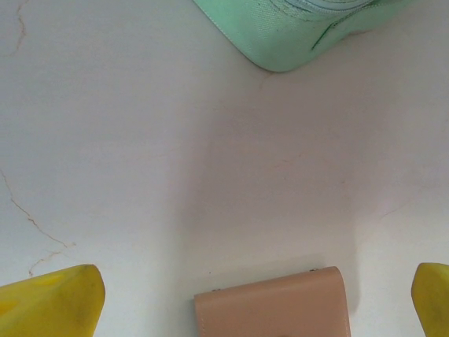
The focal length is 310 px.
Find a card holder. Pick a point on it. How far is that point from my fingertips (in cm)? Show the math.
Where the fingertips would meet: pixel (257, 280), depth ≈ 9.4 cm
Card holder: pixel (294, 314), depth ≈ 20.6 cm
Ahead = object depth - fingertip depth = 20.6 - 9.4 = 11.2 cm
Right of the fingertips ≈ 2.7 cm
Down from the fingertips ≈ 6.5 cm
Total distance = sqrt(ahead^2 + right^2 + down^2) = sqrt(11.2^2 + 2.7^2 + 6.5^2) = 13.2 cm
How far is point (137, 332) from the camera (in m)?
0.206
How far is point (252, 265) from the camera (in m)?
0.229
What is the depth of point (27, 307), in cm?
6.7
